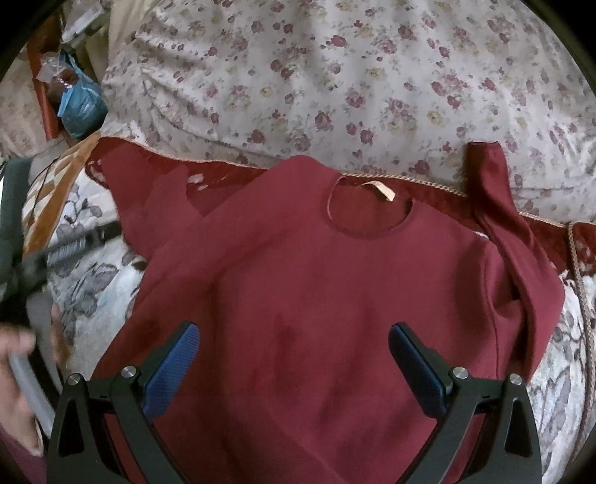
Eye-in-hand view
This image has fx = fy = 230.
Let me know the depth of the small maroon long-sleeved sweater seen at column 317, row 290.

17.5cm.

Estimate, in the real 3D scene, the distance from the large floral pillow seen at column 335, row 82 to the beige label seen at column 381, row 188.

The distance is about 17.9cm.

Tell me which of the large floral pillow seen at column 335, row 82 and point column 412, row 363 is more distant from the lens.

The farther one is the large floral pillow seen at column 335, row 82.

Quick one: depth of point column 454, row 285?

It's roughly 16.3cm from the lens.

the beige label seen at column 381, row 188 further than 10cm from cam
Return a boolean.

true

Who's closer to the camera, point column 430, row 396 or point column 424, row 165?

Going with point column 430, row 396.

